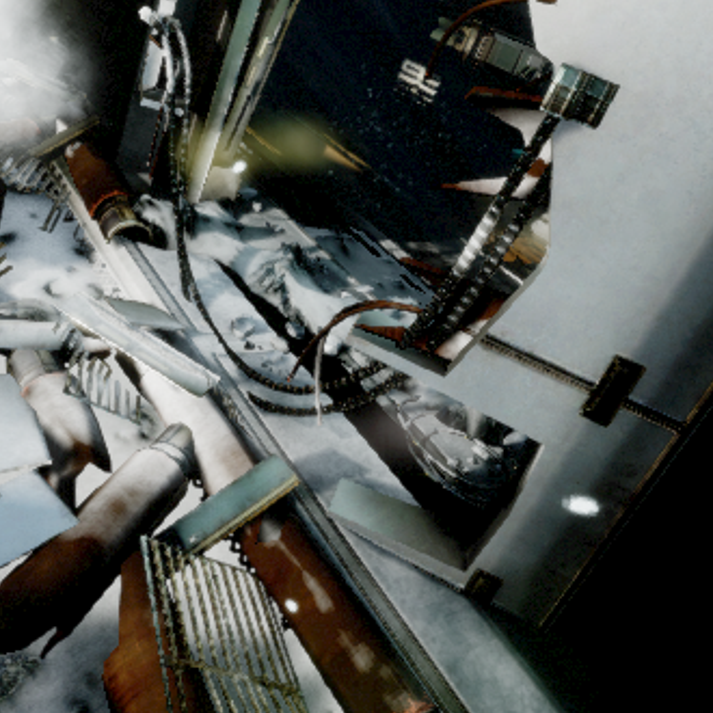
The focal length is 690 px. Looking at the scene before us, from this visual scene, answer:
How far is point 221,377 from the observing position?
3678mm

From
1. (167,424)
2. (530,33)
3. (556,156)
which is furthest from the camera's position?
(530,33)

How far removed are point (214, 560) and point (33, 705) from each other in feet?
2.65

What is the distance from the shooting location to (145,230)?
456 cm

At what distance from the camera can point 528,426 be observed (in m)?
2.69

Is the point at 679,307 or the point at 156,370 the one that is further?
the point at 156,370

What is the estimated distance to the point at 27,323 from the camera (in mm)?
3421

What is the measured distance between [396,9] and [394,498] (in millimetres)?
14416

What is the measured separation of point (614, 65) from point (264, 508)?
6.91 feet

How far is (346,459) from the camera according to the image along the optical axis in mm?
3535

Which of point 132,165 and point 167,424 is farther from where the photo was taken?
point 132,165

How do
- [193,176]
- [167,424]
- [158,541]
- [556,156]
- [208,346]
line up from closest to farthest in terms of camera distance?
[556,156] < [158,541] < [167,424] < [208,346] < [193,176]

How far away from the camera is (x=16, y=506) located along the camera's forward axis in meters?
2.57

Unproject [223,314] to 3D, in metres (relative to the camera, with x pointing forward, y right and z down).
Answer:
(4.22, -0.83, -0.28)

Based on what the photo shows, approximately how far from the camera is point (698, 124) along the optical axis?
2132 millimetres

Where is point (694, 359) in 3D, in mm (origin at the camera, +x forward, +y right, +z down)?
(2457, 1132, -7)

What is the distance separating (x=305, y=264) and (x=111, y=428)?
2.09m

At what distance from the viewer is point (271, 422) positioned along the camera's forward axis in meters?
3.53

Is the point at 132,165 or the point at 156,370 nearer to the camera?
the point at 156,370

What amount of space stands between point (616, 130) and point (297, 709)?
2.18 m

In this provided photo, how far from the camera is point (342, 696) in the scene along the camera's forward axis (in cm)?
257

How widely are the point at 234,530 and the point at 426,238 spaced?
20.3 ft

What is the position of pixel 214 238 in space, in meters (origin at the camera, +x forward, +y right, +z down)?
(4.92, -1.05, -0.88)
